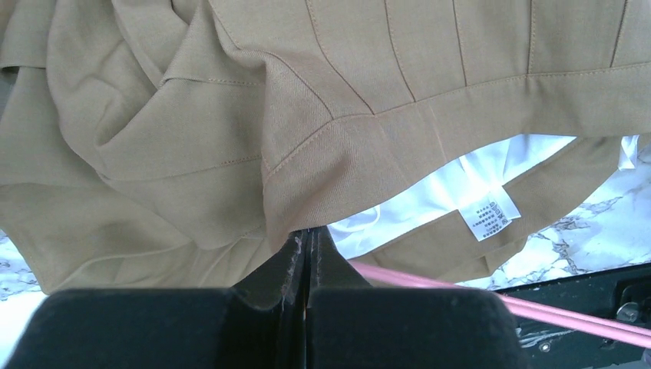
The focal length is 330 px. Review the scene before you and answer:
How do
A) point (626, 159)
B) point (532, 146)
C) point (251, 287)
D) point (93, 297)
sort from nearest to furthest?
point (93, 297), point (251, 287), point (626, 159), point (532, 146)

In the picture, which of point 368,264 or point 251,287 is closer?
point 251,287

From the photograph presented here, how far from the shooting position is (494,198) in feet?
0.876

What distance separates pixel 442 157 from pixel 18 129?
254mm

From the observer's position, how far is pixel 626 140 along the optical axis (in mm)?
199

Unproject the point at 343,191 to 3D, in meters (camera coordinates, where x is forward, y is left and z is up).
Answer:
(0.138, -0.006, -0.001)

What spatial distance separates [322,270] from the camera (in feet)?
0.295

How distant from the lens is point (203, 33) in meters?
0.163

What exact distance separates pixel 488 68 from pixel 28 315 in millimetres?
383

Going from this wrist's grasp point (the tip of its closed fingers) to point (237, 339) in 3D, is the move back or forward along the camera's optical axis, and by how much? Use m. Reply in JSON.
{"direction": "back", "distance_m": 0.112}

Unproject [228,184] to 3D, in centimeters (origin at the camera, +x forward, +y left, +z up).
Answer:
(19.1, 5.8, 0.2)

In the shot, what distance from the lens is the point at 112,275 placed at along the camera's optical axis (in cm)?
24.4

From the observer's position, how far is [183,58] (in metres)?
0.162

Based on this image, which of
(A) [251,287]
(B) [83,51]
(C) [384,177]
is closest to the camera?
(A) [251,287]

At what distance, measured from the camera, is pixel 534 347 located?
360 mm

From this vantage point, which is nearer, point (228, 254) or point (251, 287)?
point (251, 287)

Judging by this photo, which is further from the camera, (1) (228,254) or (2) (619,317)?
(2) (619,317)

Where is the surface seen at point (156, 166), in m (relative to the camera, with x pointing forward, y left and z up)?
(0.172, 0.089, 0.011)

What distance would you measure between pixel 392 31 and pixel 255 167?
4.35 inches

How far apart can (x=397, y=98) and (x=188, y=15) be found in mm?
124

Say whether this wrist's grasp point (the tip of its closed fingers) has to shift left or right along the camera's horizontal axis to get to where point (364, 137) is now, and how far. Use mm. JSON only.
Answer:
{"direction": "right", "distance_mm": 23}

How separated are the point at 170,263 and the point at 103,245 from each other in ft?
0.157

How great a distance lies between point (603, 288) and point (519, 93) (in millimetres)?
282

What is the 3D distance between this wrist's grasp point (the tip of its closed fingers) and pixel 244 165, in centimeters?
6.8

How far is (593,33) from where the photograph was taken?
0.590ft

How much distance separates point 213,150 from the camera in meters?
0.181

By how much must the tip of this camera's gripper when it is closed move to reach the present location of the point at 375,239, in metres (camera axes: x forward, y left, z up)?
(0.109, -0.043, -0.021)
